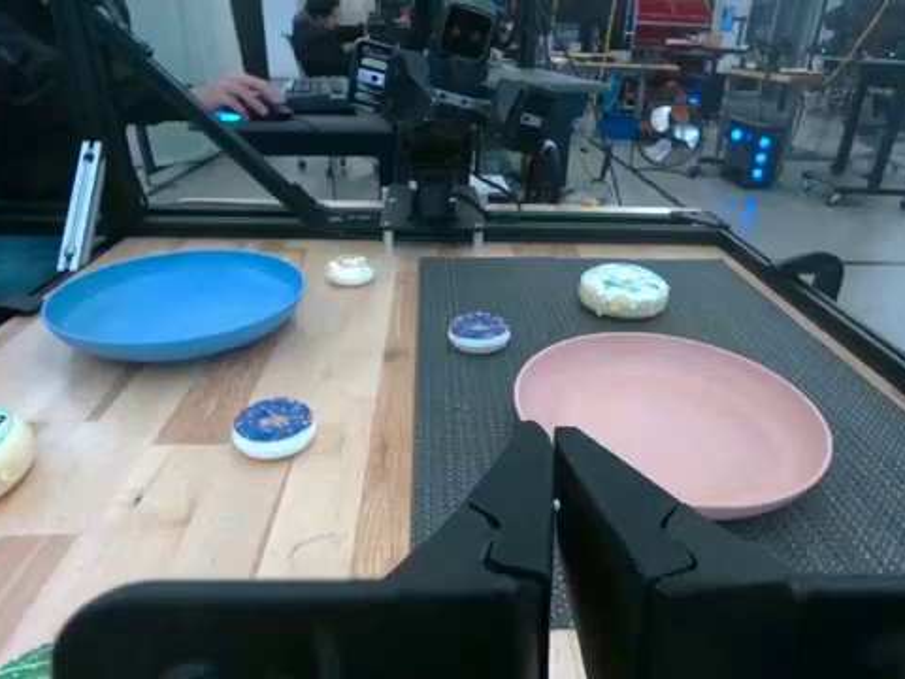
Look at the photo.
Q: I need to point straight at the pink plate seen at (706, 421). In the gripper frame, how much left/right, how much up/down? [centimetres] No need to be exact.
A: right 13 cm and down 14 cm
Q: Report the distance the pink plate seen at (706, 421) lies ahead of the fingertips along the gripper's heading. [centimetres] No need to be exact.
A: about 27 cm
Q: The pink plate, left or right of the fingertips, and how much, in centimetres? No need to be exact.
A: right 13 cm
